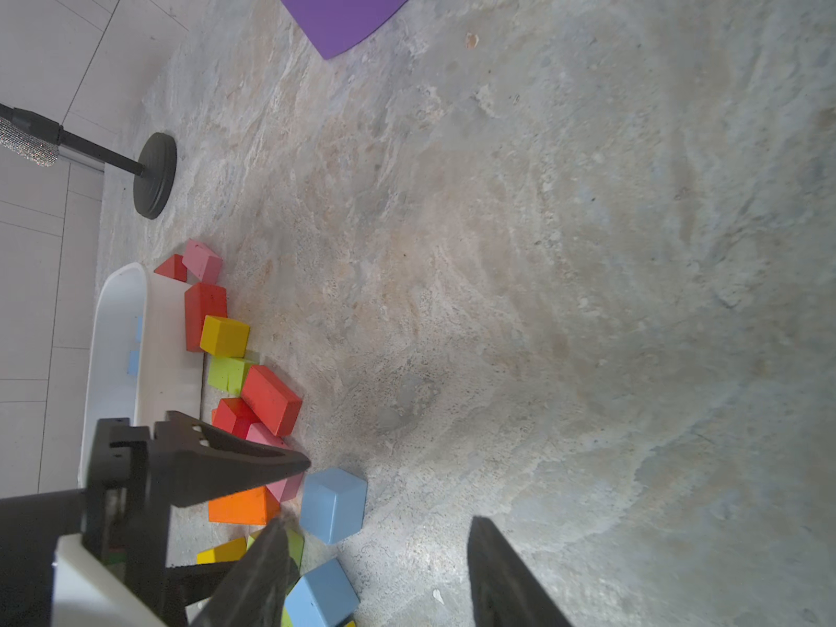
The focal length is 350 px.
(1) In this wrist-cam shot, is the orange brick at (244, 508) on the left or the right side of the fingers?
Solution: left
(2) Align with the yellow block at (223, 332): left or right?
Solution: left
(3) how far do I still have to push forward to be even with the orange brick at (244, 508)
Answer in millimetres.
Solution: 137 millimetres
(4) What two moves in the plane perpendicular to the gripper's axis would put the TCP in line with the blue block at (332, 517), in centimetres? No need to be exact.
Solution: 3 centimetres left; 10 centimetres down
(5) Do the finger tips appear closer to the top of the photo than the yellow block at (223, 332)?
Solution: no
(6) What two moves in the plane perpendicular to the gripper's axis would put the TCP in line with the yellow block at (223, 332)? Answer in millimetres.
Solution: 142 millimetres left; 55 millimetres down
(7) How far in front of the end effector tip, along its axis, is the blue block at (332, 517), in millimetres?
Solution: 83 millimetres
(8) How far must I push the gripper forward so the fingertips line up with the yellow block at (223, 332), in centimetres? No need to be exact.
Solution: 22 centimetres
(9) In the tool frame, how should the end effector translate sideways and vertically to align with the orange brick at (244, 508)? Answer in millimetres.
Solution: 112 millimetres left; 164 millimetres down
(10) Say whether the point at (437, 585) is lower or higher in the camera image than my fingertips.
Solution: lower
